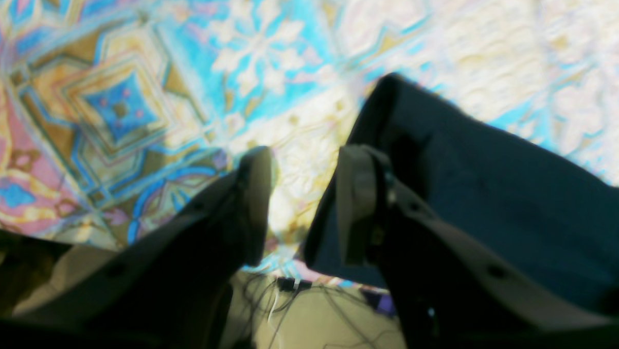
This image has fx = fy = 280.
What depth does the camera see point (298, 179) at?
approx. 0.202 m

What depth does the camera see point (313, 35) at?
approx. 0.187 m

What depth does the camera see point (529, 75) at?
approx. 0.244 m

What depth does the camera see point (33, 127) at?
approx. 0.161 m

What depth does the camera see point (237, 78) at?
approx. 0.181 m

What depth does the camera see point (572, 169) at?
approx. 0.271 m

